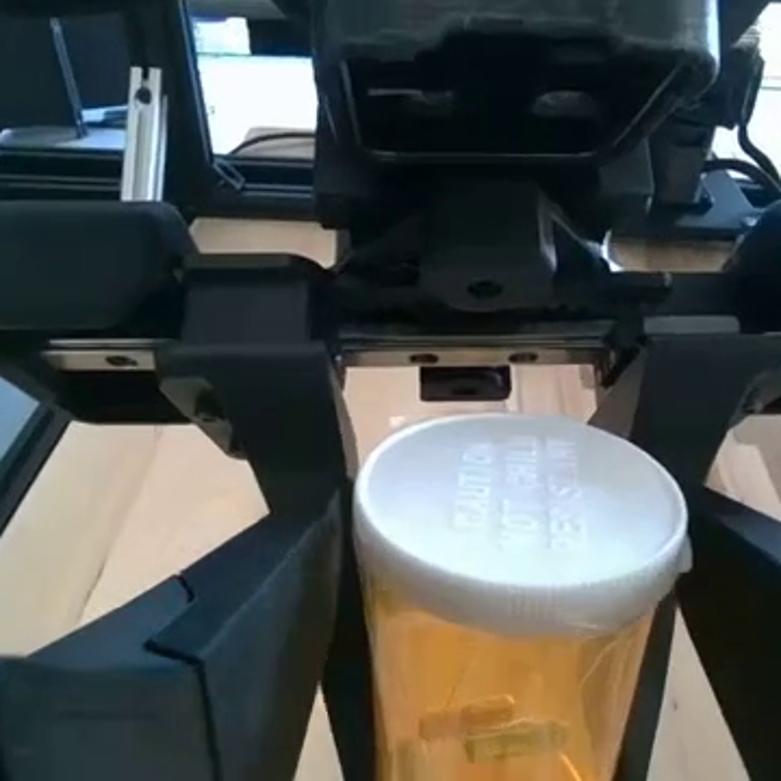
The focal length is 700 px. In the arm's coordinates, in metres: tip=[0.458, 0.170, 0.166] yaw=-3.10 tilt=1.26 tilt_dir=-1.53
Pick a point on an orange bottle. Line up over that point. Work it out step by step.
Orange bottle: pixel (508, 619)
Spot straight below the gripper: (512, 510)
Error right in the image ≈ -0.003 m
Error up in the image ≈ -0.026 m
Image right, in the arm's axes = (cos(yaw), sin(yaw)) = (cos(-3.10), sin(-3.10)) = (-0.999, -0.042)
Image up, in the arm's axes = (-sin(yaw), cos(yaw)) = (0.042, -0.999)
Move = error right × image right + error up × image up = -0.003 × (-0.999, -0.042) + (-0.026) × (0.042, -0.999) = (0.002, 0.026) m
Goal = tip + move = (0.458, 0.170) + (0.002, 0.026) = (0.460, 0.196) m
Distance to move = √(0.002² + 0.026²) = 0.026 m
Lined up before moving (within 0.02 m)? 0.026 ≥ 0.02, so no
